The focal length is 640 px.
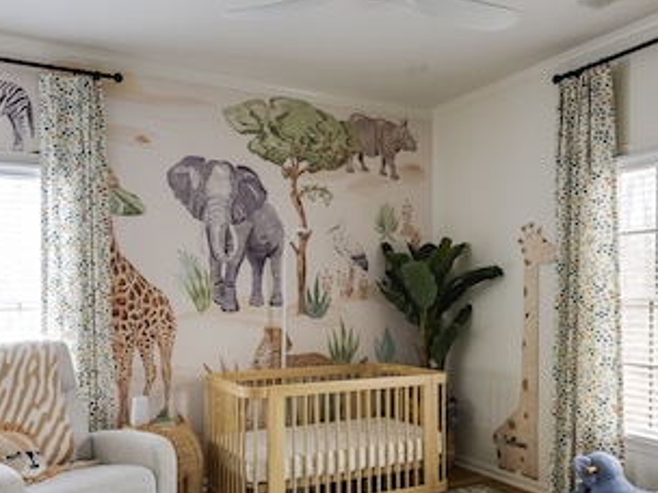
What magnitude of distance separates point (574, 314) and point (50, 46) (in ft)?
10.6

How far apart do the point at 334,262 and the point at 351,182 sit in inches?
23.1

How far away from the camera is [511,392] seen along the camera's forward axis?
410 centimetres

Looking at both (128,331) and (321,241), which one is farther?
(321,241)

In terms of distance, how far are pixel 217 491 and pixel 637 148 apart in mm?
2982

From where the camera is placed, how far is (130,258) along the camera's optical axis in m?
3.76

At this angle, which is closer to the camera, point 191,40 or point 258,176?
point 191,40

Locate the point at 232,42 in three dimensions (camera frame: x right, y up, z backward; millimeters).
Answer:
(-527, 1094, -3593)

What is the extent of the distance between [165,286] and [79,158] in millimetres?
869

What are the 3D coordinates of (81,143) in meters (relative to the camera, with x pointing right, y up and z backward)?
(-1.37, 0.56, -3.58)

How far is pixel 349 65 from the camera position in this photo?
13.1 ft

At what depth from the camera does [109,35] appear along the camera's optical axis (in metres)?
3.50

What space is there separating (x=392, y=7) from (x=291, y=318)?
6.73 feet

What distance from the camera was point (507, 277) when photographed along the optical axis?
420 cm

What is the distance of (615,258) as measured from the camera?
11.3ft

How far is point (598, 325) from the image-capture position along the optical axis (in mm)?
3429

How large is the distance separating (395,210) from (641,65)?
1.87 meters

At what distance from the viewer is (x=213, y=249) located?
4.04 m

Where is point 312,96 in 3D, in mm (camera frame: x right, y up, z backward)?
(-116, 1008, -4494)

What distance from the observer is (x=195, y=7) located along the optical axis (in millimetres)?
3175

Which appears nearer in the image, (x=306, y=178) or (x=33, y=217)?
(x=33, y=217)
